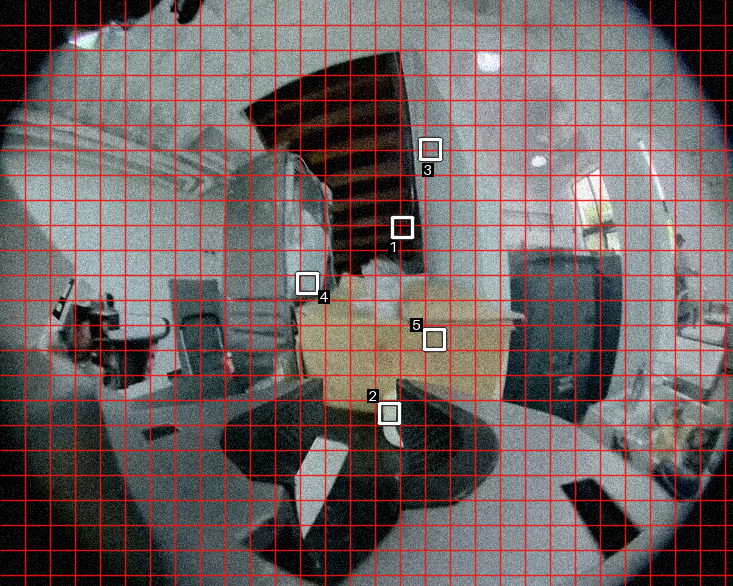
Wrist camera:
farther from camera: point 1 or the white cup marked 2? point 1
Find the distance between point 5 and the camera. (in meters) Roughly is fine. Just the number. 0.34
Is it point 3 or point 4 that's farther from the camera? point 3
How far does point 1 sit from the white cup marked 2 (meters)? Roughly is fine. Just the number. 2.07
